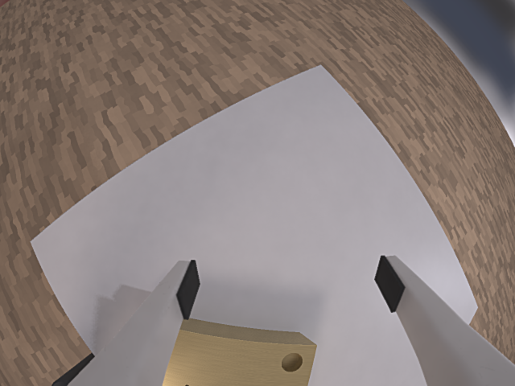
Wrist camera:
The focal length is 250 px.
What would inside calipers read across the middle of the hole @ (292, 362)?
29 mm
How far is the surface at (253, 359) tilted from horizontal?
0 deg
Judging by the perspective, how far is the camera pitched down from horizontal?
71 deg
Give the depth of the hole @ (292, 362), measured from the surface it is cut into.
15 mm
